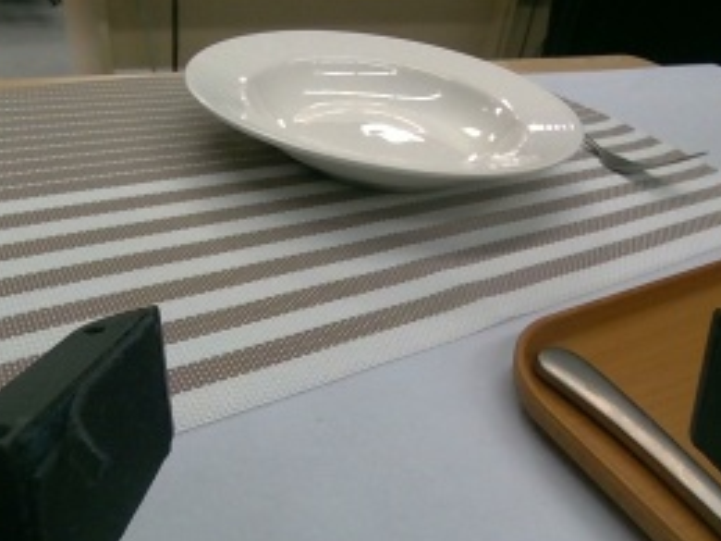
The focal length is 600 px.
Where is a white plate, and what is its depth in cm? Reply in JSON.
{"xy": [403, 115], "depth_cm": 37.7}
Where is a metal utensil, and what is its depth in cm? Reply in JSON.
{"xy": [569, 375], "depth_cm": 20.0}
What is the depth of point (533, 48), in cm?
200.1
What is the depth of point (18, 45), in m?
2.454
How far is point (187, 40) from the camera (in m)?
1.433
